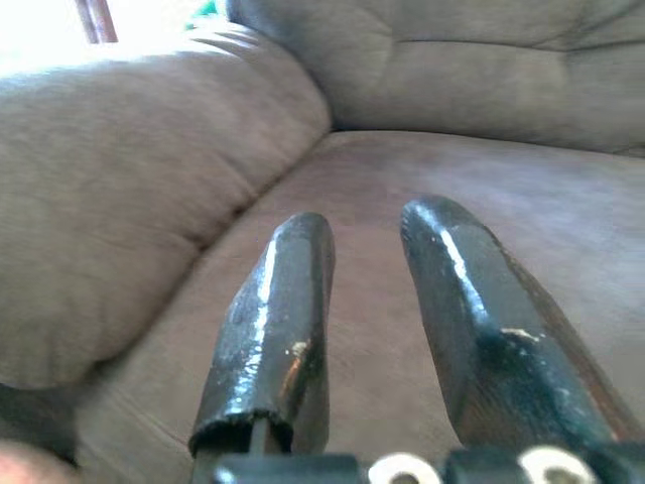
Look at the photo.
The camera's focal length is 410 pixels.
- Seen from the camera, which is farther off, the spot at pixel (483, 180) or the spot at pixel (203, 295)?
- The spot at pixel (483, 180) is more distant.
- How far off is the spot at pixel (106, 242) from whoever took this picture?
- Looks like 10.1 inches.
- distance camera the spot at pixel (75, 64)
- It's roughly 13.6 inches from the lens.
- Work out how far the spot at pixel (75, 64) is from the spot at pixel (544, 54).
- Roughly 21.3 inches in a straight line.
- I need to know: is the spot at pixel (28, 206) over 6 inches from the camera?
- Yes.
